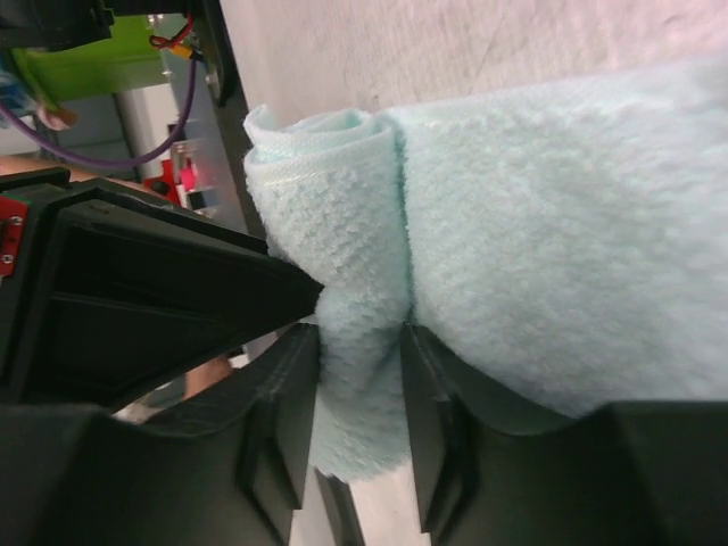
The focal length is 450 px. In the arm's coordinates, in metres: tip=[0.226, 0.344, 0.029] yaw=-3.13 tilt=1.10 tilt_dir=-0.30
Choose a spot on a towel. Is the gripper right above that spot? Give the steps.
Towel: at (544, 221)
Where the gripper would land: (352, 327)
Error right in the image ~ 0.047 m
Error up in the image ~ 0.055 m
Image right, in the arm's axes = (cos(yaw), sin(yaw)) = (cos(-3.13), sin(-3.13)) = (-1.000, -0.012)
Image up, in the arm's axes = (-sin(yaw), cos(yaw)) = (0.012, -1.000)
Move = error right * image right + error up * image up = 0.047 * (-1.000, -0.012) + 0.055 * (0.012, -1.000) = (-0.046, -0.056) m
New position = tip + move = (0.226, 0.344) + (-0.046, -0.056) = (0.180, 0.288) m
Distance to move = sqrt((-0.046)**2 + (-0.056)**2) = 0.072 m
Lined up (within 0.02 m)? 0.072 >= 0.02, so no
